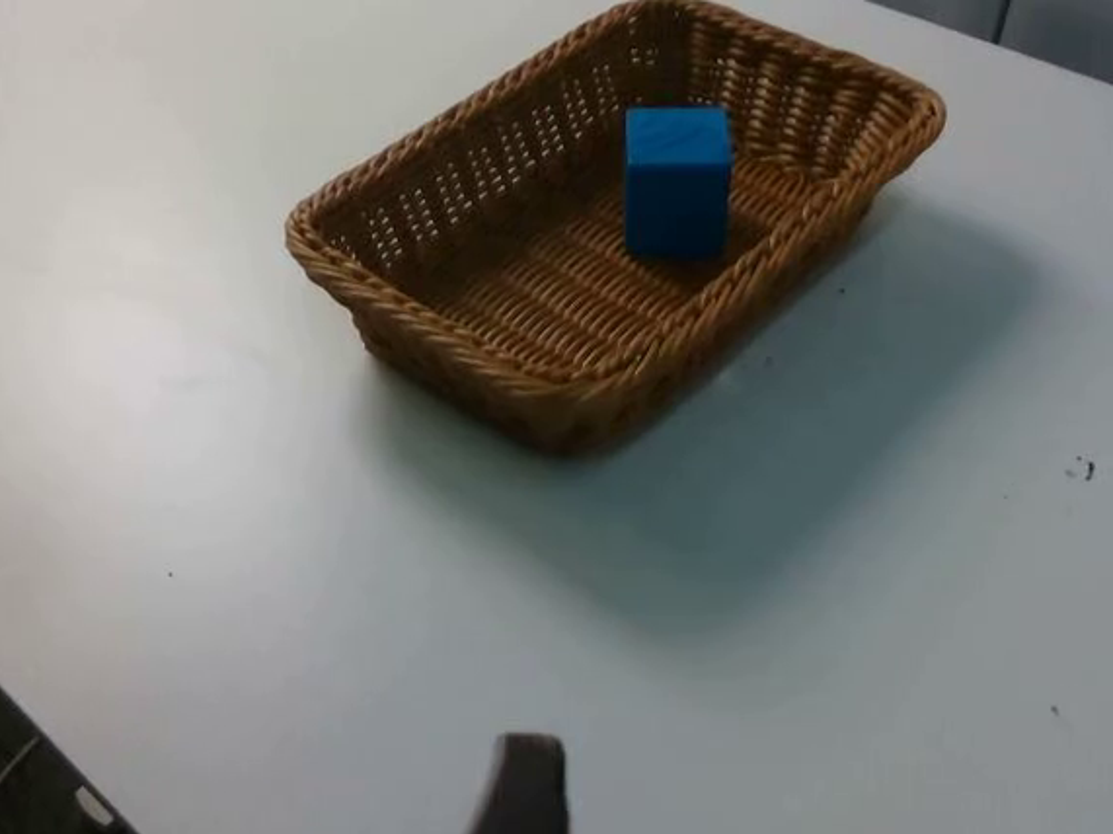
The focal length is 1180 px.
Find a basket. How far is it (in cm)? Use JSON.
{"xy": [470, 248], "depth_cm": 63.3}
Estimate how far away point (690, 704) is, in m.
0.451
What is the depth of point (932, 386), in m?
0.556
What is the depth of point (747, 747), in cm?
43.8
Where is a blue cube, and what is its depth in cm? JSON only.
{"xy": [677, 176], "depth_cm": 58.3}
